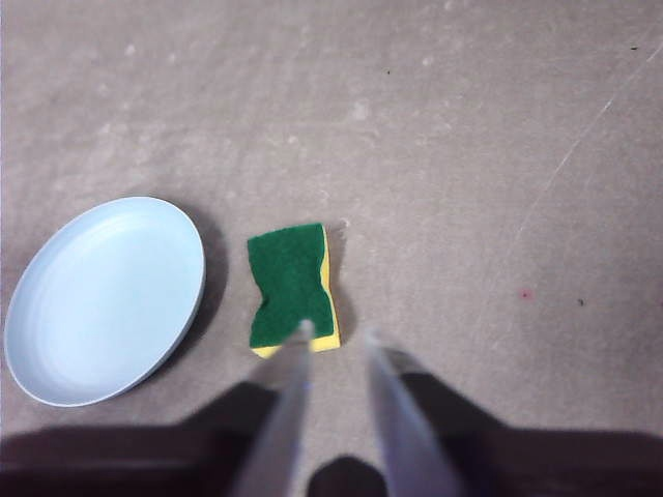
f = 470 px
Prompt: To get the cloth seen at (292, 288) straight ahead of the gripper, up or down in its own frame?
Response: Move down.

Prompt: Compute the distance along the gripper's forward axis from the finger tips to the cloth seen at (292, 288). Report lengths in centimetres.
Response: 21.4cm forward.

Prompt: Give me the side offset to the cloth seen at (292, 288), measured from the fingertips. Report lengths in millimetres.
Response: Around 36mm left.

